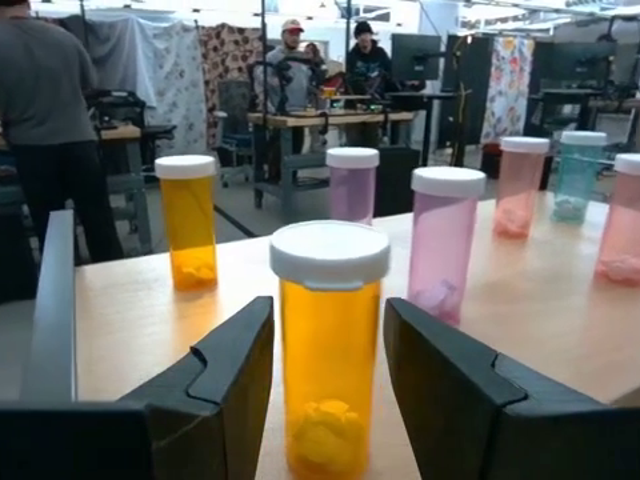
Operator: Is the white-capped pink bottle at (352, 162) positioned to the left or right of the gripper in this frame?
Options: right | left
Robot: right
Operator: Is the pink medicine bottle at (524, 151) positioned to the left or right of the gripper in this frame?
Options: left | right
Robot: right
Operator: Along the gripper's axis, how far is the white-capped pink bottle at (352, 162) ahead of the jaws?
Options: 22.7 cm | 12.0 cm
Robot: 12.0 cm
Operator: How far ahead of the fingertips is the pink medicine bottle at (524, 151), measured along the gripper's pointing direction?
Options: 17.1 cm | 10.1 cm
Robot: 17.1 cm
